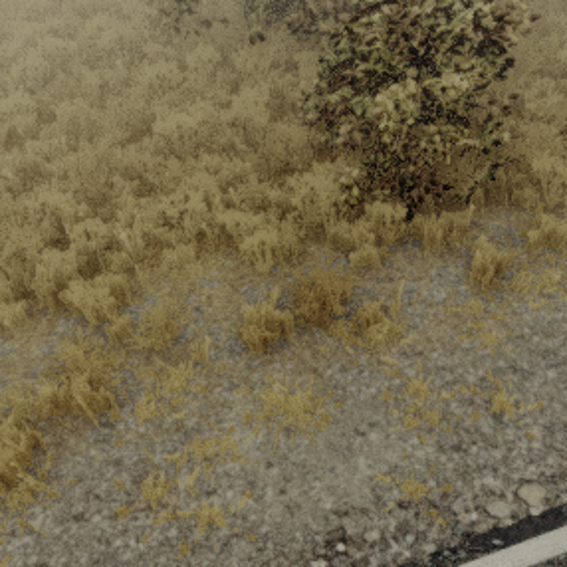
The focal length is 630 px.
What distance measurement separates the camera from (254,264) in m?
6.92

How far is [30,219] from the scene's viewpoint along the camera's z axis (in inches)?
279

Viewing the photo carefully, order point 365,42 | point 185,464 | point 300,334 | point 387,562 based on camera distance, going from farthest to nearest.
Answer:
point 365,42, point 300,334, point 185,464, point 387,562

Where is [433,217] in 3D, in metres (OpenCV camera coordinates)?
(1.61, -0.71, 6.69)

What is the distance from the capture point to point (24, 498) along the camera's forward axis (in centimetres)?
491

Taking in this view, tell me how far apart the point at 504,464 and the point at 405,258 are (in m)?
2.51

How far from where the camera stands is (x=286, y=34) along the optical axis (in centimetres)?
973

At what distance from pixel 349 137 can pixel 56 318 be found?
13.3ft

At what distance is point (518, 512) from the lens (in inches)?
184

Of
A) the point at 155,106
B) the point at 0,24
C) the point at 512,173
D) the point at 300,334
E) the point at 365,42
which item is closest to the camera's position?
the point at 300,334

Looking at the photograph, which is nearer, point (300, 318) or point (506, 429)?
point (506, 429)

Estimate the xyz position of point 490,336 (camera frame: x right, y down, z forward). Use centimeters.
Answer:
(194, 49, 581)

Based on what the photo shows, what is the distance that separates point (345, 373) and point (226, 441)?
1.24 m

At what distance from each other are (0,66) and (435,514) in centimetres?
960

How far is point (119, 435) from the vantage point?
537 centimetres

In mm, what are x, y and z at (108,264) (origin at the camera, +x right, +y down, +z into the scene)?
(-1928, -208, 7154)

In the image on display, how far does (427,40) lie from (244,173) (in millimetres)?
2808

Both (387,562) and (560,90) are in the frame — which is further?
(560,90)

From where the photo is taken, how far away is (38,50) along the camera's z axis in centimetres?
972

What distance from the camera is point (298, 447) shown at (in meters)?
5.20

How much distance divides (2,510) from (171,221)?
3.50 meters

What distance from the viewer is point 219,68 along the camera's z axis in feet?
32.3

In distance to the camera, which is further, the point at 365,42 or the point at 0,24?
the point at 0,24
